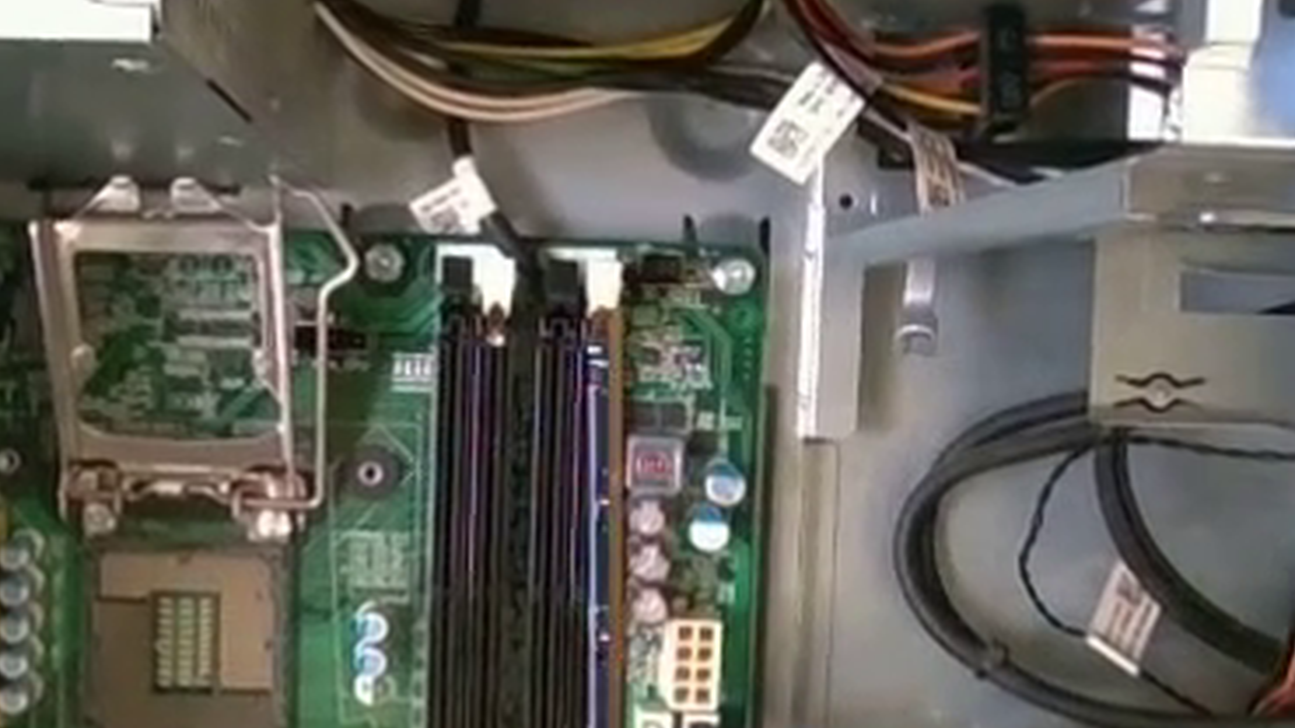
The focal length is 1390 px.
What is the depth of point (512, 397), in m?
0.282
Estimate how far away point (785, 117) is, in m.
0.260
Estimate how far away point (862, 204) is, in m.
0.292
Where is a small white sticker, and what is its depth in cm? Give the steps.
Location: (810, 120)
Opposite edges: (773, 167), (840, 81)
Size in pixels = √((840 - 773)² + (167 - 81)²) = 109 px
Real size ≈ 2.0 cm
Depth = focal length · real size / size in pixels = 1390 · 2.0 / 109 = 25.5 cm
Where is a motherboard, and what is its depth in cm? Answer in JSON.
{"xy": [110, 561], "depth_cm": 28.5}
